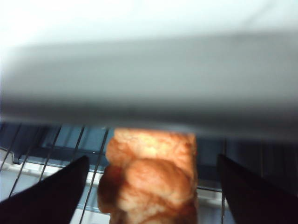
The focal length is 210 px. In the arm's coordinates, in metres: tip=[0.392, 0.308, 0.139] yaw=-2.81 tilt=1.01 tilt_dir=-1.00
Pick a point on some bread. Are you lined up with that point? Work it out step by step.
Bread: pixel (151, 182)
Where the gripper would land, going straight down: (154, 161)
Gap right in the image ≈ 0.006 m
Gap up in the image ≈ -0.017 m
Image right, in the arm's axes = (cos(yaw), sin(yaw)) = (cos(-2.81), sin(-2.81)) = (-0.946, -0.326)
Image up, in the arm's axes = (-sin(yaw), cos(yaw)) = (0.326, -0.946)
Move = gap right * image right + gap up * image up = 0.006 * (-0.946, -0.326) + (-0.017) * (0.326, -0.946) = (-0.011, 0.014) m
New position = tip + move = (0.392, 0.308) + (-0.011, 0.014) = (0.381, 0.322) m
Length of the move = sqrt((-0.011)^2 + 0.014^2) = 0.018 m
Lined up (within 0.02 m)? 0.018 < 0.02, so yes
